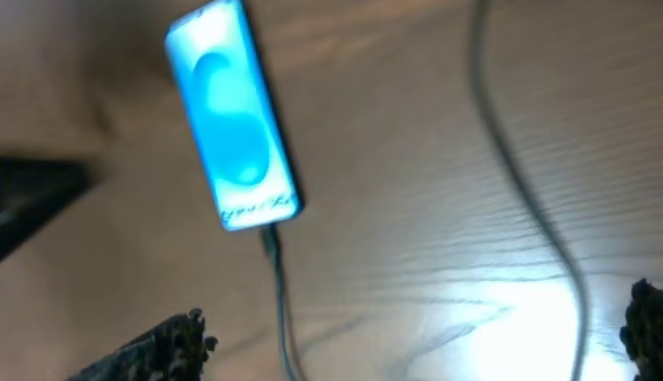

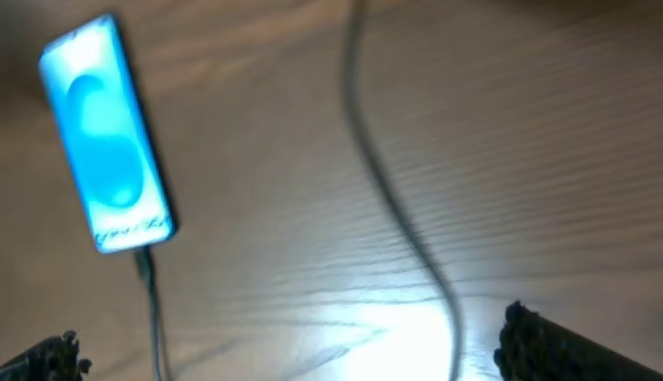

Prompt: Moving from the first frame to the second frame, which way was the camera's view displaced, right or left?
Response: right

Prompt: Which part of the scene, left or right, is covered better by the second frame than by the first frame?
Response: right

